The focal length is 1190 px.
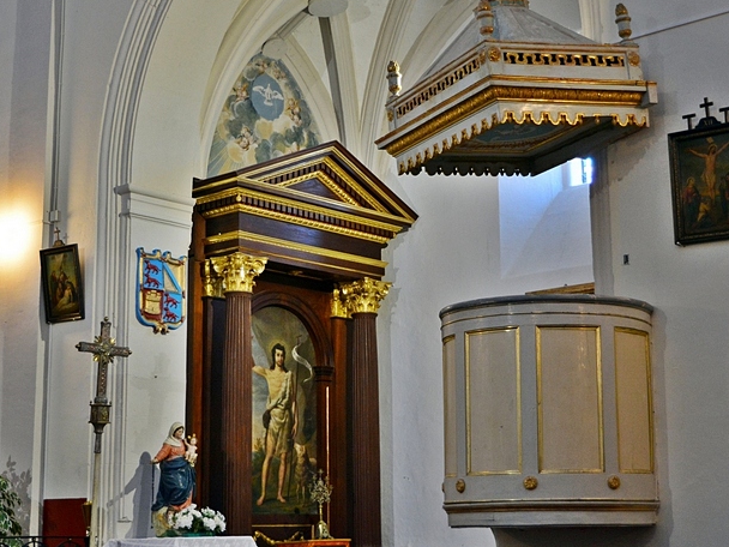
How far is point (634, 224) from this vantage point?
5830 millimetres

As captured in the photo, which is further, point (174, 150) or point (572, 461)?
point (174, 150)

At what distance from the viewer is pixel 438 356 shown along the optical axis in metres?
11.8

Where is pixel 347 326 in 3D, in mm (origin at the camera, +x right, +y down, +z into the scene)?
(-170, 521, 11635)

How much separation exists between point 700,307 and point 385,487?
6752 millimetres

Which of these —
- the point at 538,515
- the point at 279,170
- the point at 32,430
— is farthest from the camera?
the point at 279,170

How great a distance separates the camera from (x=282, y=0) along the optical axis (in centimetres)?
1106

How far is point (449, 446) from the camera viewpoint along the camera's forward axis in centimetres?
580

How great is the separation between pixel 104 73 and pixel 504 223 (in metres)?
4.13

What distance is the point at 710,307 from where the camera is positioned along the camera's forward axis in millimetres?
5513

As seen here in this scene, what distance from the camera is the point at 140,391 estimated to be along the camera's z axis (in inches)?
345

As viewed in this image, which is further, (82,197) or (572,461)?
(82,197)

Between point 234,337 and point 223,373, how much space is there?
33 cm

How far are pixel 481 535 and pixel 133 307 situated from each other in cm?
414

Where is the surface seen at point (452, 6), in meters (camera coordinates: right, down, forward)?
(0.90, -2.73, 12.14)

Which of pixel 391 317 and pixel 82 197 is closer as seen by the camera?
pixel 82 197

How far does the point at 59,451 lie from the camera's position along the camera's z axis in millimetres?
8756

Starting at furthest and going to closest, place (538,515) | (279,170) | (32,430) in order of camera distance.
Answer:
(279,170) > (32,430) > (538,515)

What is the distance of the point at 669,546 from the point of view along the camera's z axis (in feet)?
17.8

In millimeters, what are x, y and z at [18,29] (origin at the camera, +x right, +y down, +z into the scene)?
(-2825, -1993, 9683)

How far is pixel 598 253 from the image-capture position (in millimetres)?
5993

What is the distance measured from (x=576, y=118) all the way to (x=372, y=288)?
608 cm

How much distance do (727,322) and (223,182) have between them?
5743 mm
